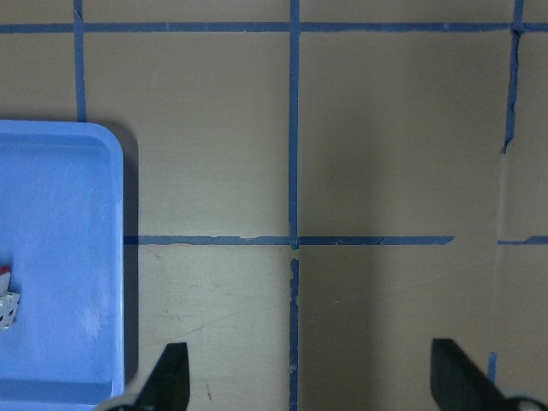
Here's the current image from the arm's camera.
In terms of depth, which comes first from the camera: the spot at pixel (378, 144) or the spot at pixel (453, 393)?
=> The spot at pixel (453, 393).
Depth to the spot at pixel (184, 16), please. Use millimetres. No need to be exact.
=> 435 mm.
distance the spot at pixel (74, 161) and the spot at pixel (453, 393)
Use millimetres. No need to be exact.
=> 446 mm.
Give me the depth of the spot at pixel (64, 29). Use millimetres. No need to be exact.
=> 437 mm.
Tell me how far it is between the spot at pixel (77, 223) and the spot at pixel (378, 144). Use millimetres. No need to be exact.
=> 356 mm.
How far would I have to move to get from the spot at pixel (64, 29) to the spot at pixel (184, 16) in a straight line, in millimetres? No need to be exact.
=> 134 mm.
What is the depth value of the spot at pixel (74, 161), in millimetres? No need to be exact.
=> 450 mm.
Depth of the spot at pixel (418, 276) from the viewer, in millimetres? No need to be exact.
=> 466 mm.
